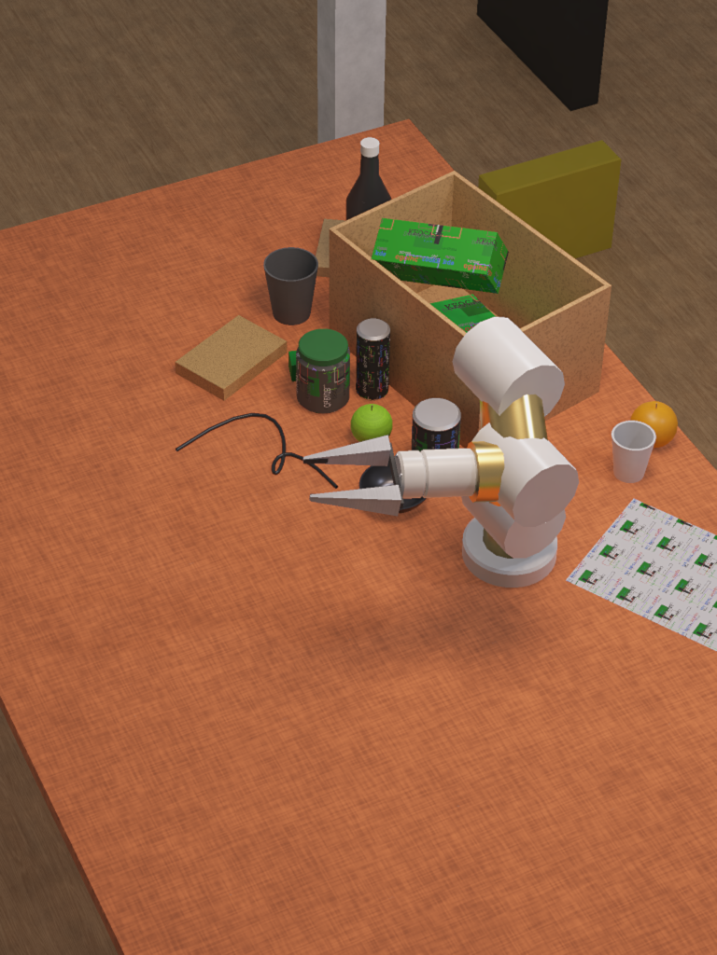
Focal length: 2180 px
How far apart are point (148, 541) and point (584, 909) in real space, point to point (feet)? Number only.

2.9

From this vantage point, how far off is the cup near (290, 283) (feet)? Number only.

11.7

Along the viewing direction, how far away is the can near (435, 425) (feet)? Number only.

10.8

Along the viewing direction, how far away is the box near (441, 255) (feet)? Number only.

11.1

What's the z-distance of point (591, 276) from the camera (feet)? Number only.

11.1

